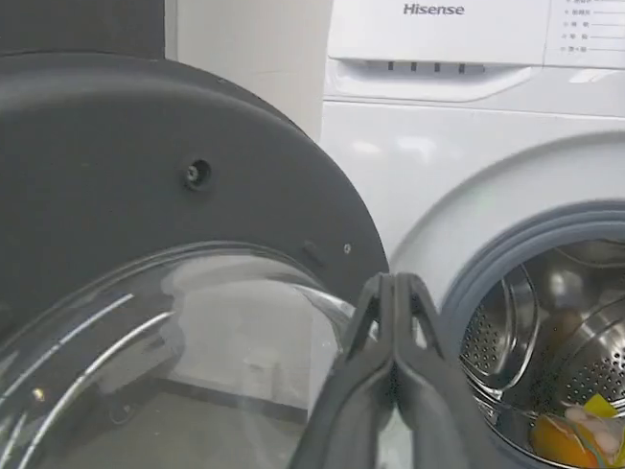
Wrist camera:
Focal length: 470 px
Where along the depth axis is the spot at column 557, row 232, counting from the camera (inches)? Digits only.
15.7

Is it the case that the spot at column 401, row 53 is closer to the camera than the spot at column 266, row 125? (Y/N)
N

Between the spot at column 620, row 315 and the spot at column 475, row 122, which is at greater depth?
spot at column 620, row 315

